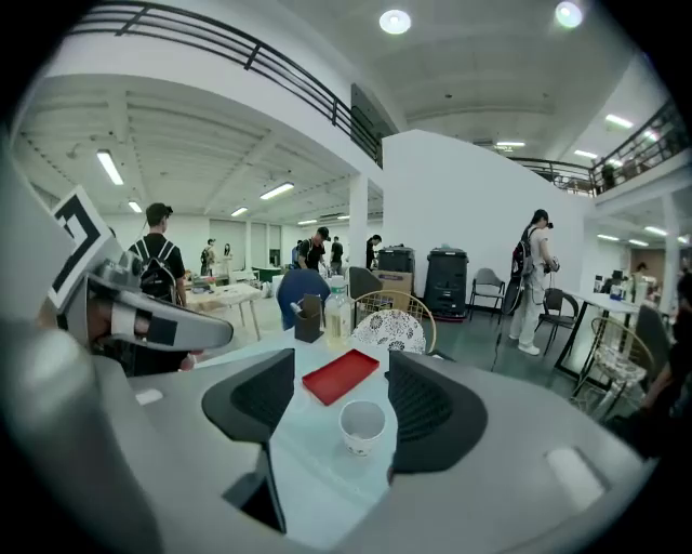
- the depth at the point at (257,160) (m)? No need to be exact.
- 2.0 m
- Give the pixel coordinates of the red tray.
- (337,379)
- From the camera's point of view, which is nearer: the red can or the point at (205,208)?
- I can't find the red can in this picture.
